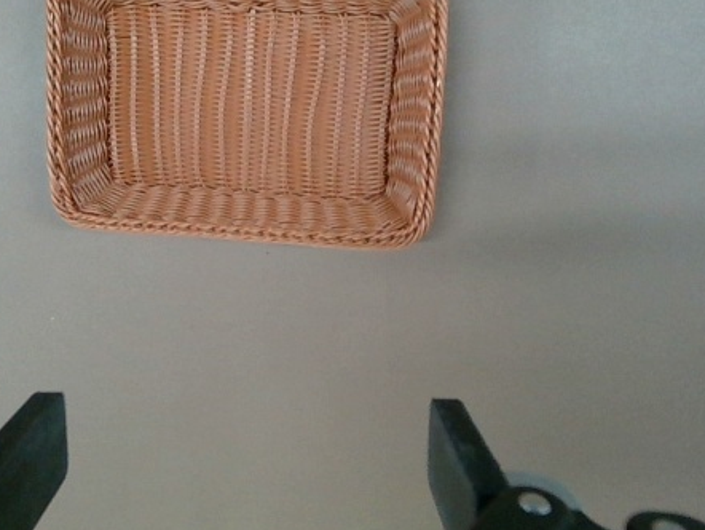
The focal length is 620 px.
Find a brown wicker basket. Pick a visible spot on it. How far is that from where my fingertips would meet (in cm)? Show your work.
Where the fingertips would meet: at (248, 432), depth ≈ 16.4 cm
Brown wicker basket: at (241, 96), depth ≈ 60.1 cm
Ahead = object depth − fingertip depth = 60.1 − 16.4 = 43.7 cm
Right of the fingertips ≈ -3.4 cm
Down from the fingertips ≈ -16.1 cm
Distance = √(ahead² + right² + down²) = √(43.7² + (-3.4)² + (-16.1)²) = 46.7 cm
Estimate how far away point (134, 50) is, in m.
0.602
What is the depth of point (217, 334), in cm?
63.9
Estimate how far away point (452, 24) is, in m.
0.579
